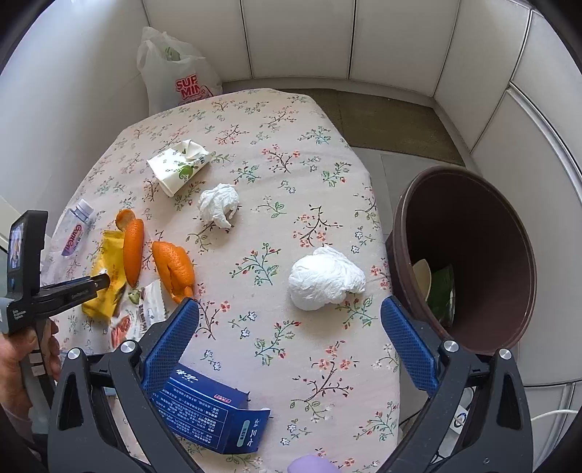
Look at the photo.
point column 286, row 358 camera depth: 19.1cm
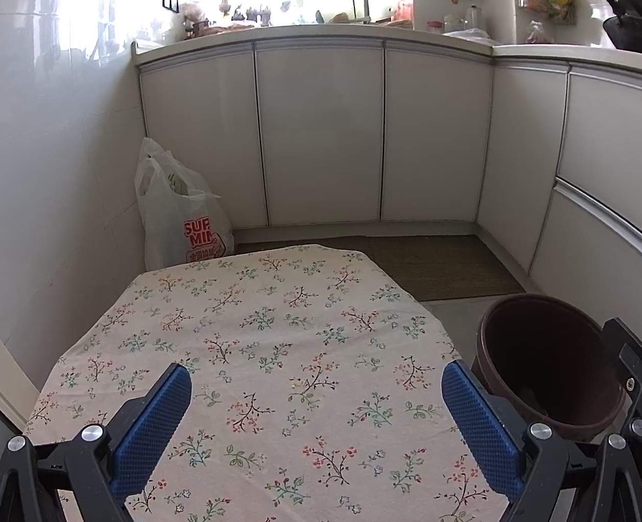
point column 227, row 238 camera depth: 102.4cm
